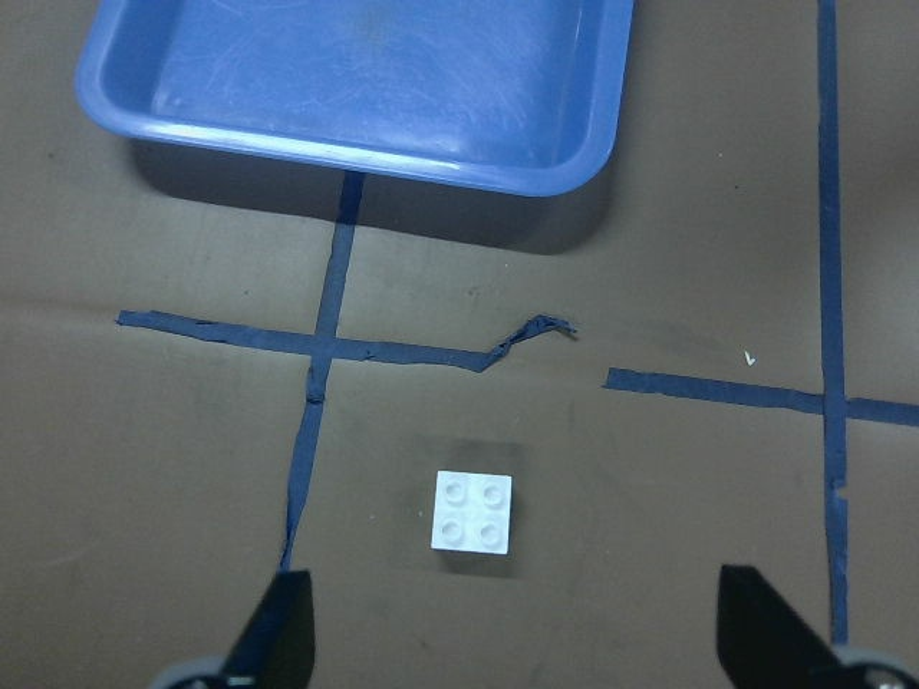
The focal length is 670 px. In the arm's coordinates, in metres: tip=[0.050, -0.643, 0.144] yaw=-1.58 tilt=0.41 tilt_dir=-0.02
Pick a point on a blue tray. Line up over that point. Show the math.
Blue tray: at (483, 94)
Spot straight below the gripper: (492, 568)
Error right in the picture ≈ 0.003 m
Error up in the picture ≈ 0.237 m
Picture right, in the arm's axes = (cos(yaw), sin(yaw)) = (cos(-1.58), sin(-1.58)) = (-0.009, -1.000)
Picture up, in the arm's axes = (-sin(yaw), cos(yaw)) = (1.000, -0.009)
Move = error right × picture right + error up × picture up = 0.003 × (-0.009, -1.000) + 0.237 × (1.000, -0.009) = (0.237, -0.005) m
New position = tip + move = (0.050, -0.643) + (0.237, -0.005) = (0.287, -0.648) m
Length of the move = √(0.237² + (-0.005)²) = 0.237 m
Lined up already (within 0.02 m)? 0.237 ≥ 0.02, so no
